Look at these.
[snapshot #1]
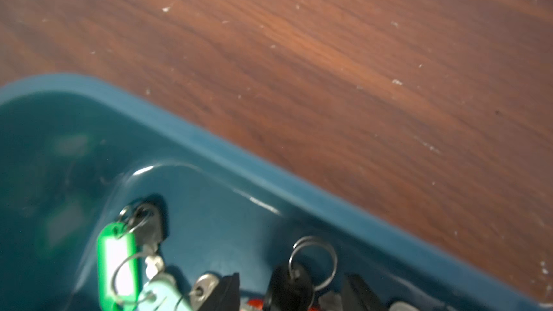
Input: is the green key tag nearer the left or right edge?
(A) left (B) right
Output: A
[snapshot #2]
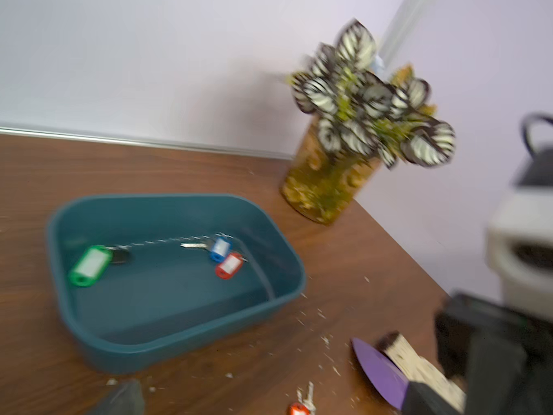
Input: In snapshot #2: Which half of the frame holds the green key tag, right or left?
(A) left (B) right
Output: A
